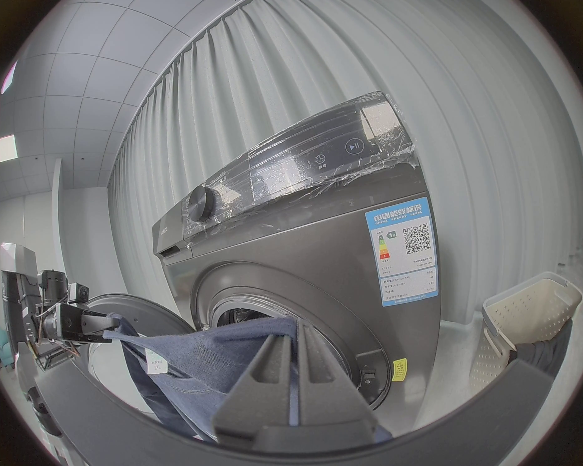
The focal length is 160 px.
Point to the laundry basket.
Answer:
[533,308]

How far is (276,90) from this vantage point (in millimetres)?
678

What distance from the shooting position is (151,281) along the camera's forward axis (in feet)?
5.111

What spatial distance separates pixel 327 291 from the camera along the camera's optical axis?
0.191 meters

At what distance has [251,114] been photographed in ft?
2.441

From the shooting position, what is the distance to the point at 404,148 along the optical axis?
0.400 feet

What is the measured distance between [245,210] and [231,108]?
40.44 inches

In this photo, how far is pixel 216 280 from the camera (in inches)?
11.47

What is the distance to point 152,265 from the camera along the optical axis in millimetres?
1463

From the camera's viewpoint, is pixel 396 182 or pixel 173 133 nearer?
pixel 396 182

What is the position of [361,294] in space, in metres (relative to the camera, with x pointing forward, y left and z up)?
(0.173, -0.081, -0.072)

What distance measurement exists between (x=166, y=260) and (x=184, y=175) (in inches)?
36.85

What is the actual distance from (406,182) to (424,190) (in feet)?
0.067

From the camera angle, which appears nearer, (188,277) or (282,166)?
(282,166)

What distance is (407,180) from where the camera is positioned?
13.5 centimetres

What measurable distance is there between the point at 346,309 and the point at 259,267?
133mm

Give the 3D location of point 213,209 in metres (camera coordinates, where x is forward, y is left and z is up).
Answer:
(0.236, 0.120, 0.037)

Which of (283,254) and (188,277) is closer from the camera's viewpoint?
(283,254)
